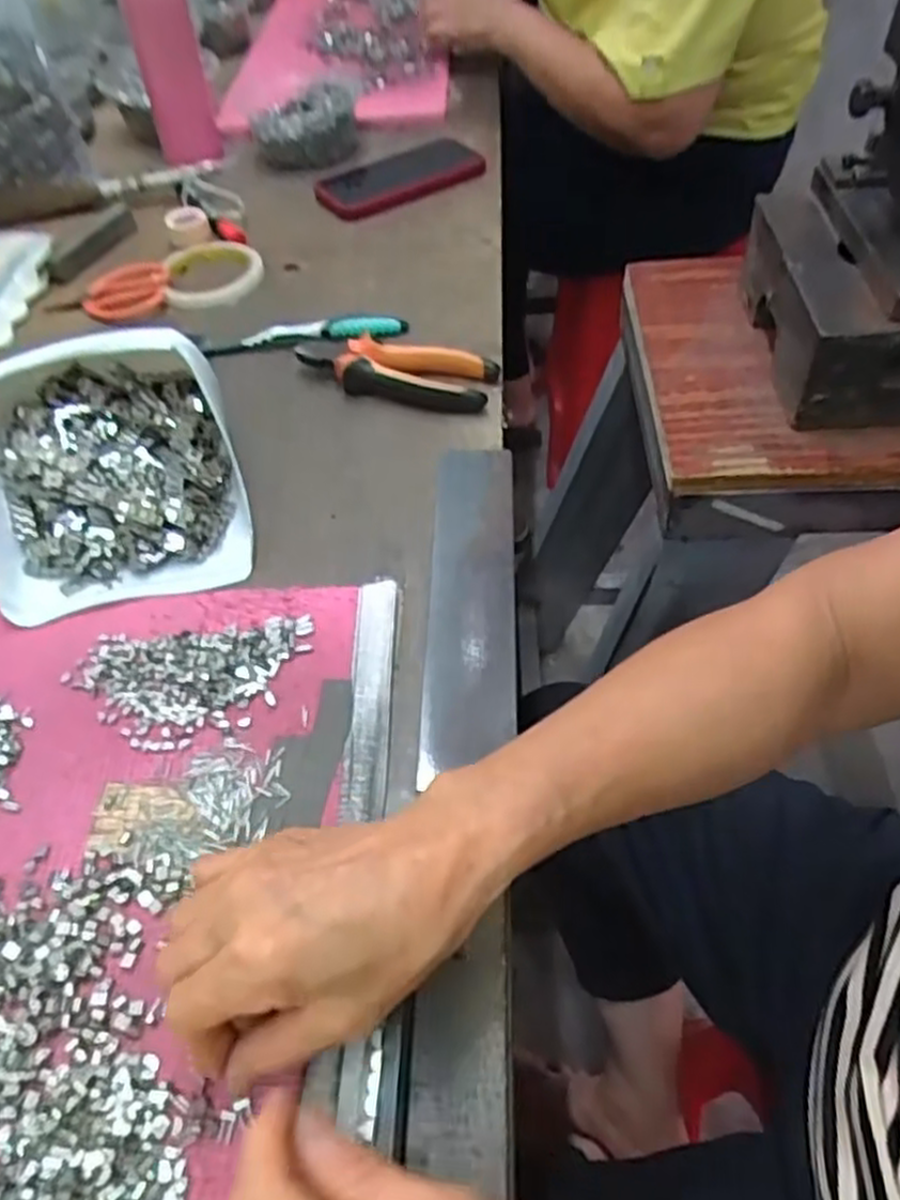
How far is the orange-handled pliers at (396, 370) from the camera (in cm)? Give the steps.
Edge pixels: (294, 350), (494, 383)
Physical size across the view ~ 15.1 cm
Size in the image = sqrt((494 - 294)**2 + (383 - 350)**2) = 203 px
Focal length ~ 810 px
Distance = focal length * physical size / size in the image = 810 * 15.1 / 203 = 60.3 cm
